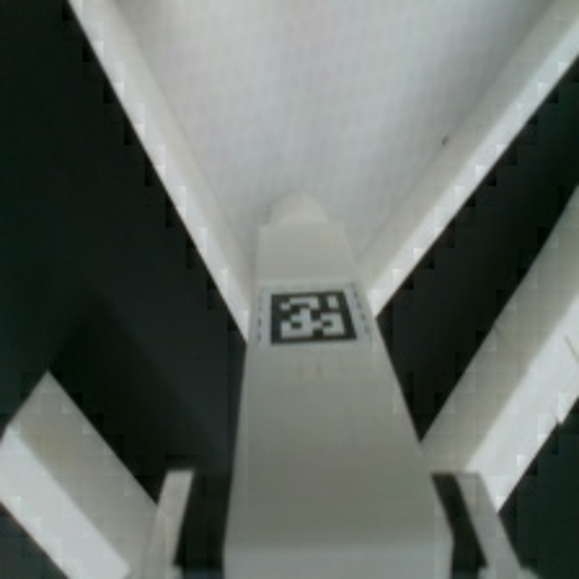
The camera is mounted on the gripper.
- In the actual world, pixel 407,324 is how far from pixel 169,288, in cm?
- Around 11 centimetres, point to point.
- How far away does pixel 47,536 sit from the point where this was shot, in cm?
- Roughly 18 centimetres.
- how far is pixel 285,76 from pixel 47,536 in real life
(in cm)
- It comes to 15 centimetres.
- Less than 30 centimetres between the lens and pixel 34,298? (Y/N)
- Y.
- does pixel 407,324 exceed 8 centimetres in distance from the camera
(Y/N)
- Y.
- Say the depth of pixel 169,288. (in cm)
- Roughly 19 centimetres.
